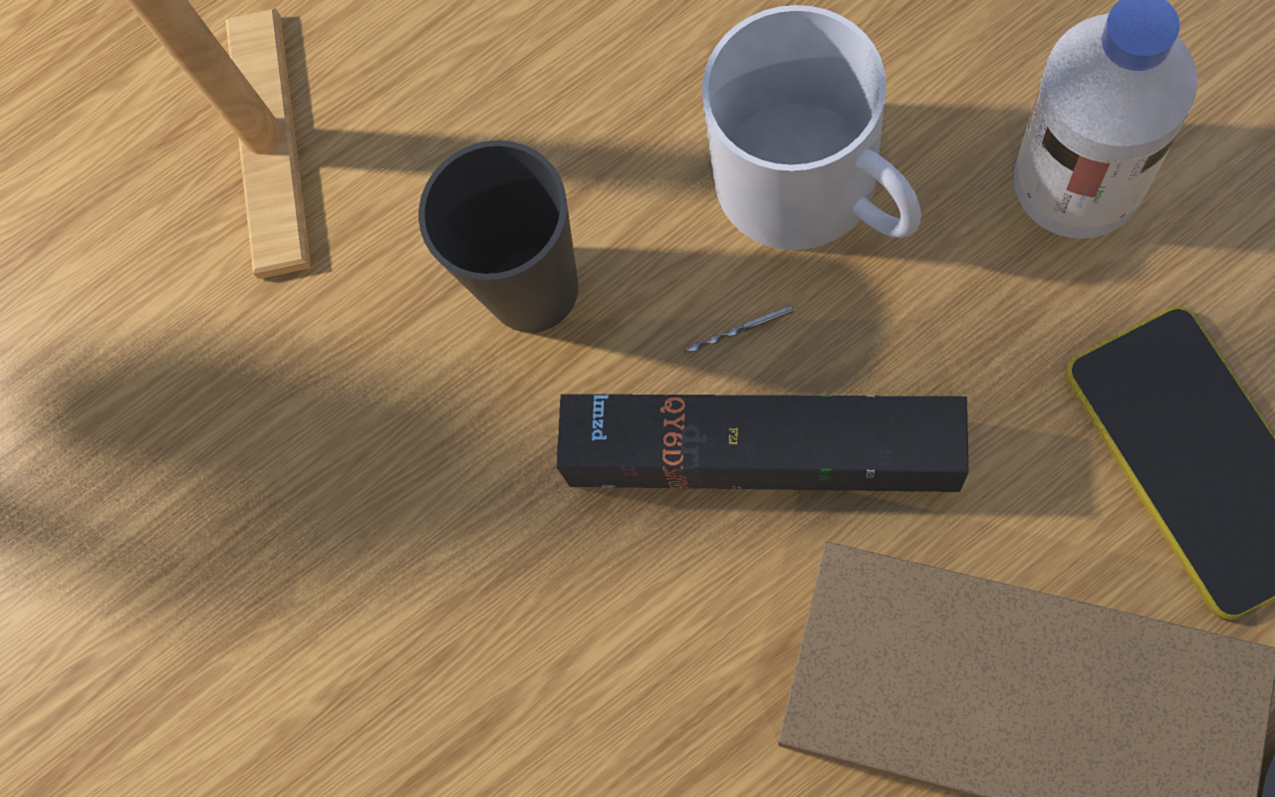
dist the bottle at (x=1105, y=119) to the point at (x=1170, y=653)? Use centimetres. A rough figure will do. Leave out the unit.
24
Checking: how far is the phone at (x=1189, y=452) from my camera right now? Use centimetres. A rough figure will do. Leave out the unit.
73
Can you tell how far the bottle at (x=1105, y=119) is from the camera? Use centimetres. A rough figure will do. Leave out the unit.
67
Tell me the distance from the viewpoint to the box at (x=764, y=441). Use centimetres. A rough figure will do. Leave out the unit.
72
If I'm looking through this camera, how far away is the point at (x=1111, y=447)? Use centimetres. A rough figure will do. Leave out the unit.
74
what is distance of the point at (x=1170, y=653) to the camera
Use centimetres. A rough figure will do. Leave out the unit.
68
